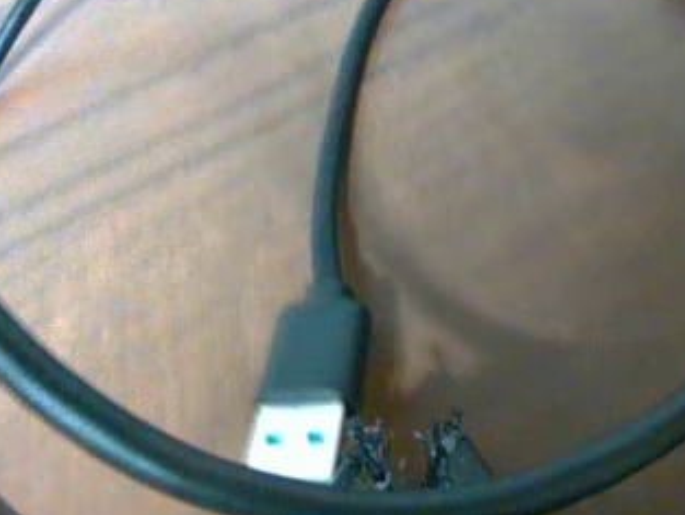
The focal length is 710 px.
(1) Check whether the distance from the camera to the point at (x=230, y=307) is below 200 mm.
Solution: yes
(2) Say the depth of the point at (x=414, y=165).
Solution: 134 mm
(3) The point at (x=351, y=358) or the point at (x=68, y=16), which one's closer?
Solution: the point at (x=351, y=358)
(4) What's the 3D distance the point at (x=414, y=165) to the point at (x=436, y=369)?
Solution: 41 mm
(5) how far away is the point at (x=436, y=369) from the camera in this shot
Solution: 114 mm
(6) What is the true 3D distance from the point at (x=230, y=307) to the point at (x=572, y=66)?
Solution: 78 mm
